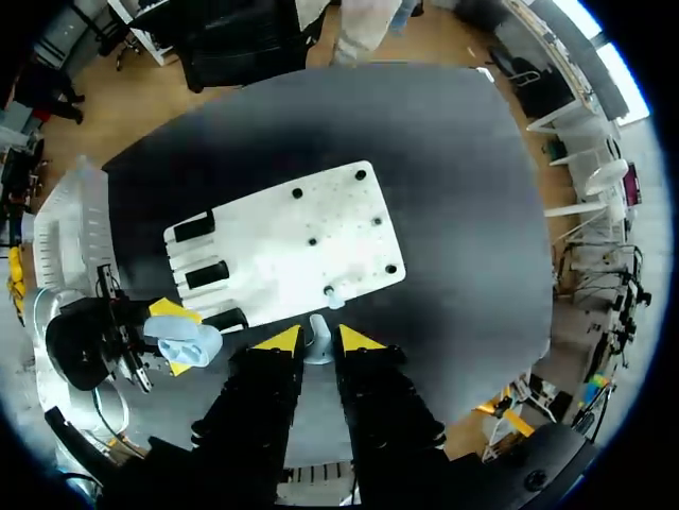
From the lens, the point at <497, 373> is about 29.6 cm away.
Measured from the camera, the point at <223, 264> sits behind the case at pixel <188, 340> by 11.3 cm.
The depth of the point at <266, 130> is 27.0 cm.
